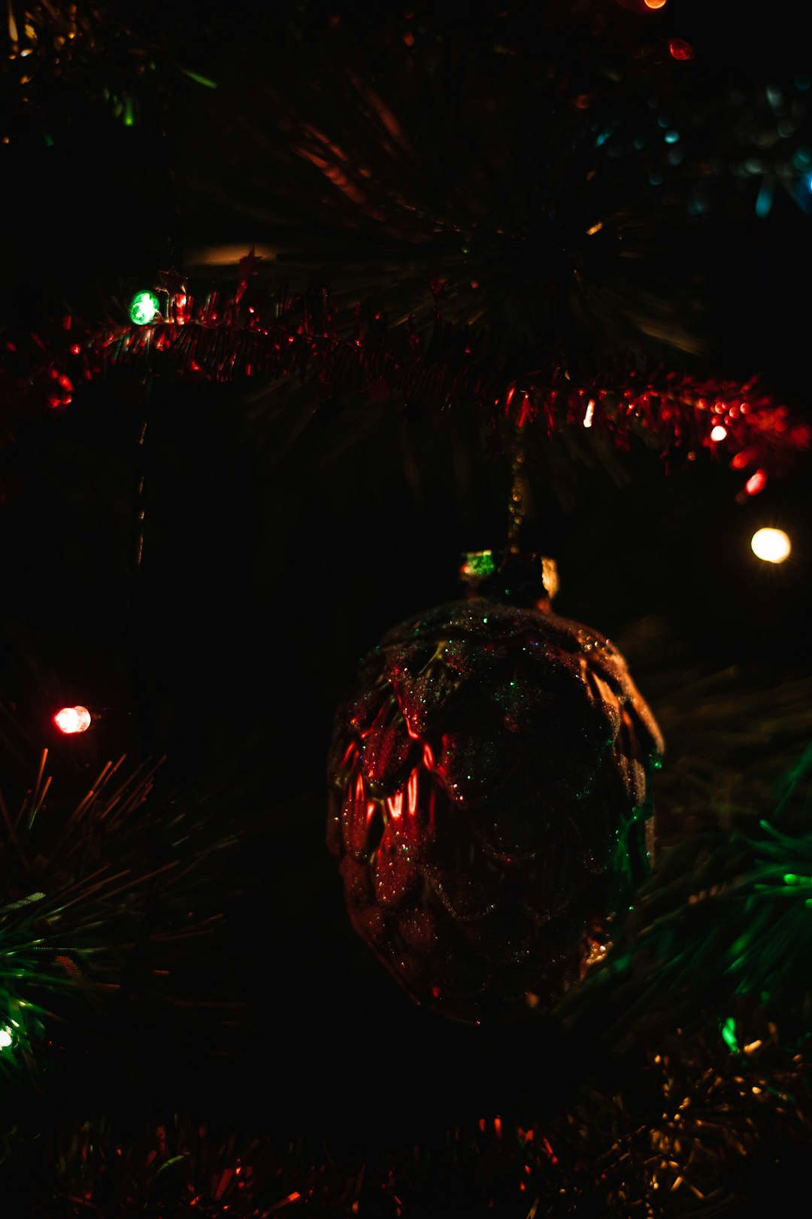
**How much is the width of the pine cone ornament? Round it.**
6 cm.

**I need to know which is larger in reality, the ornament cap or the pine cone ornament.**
The pine cone ornament.

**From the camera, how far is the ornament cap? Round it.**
23 cm.

